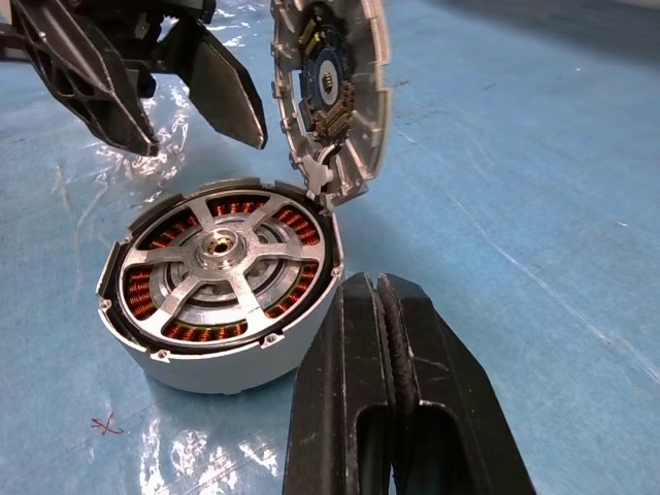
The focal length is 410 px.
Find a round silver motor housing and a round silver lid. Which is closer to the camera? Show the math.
Round silver motor housing: at (206, 366), depth ≈ 13.0 cm
Round silver lid: at (334, 98), depth ≈ 15.2 cm
Depths: 13.0 < 15.2
Answer: round silver motor housing
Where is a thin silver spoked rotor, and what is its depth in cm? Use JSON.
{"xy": [220, 256], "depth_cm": 15.5}
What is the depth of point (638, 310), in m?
0.171
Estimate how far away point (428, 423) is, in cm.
6.1
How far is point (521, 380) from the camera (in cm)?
15.2
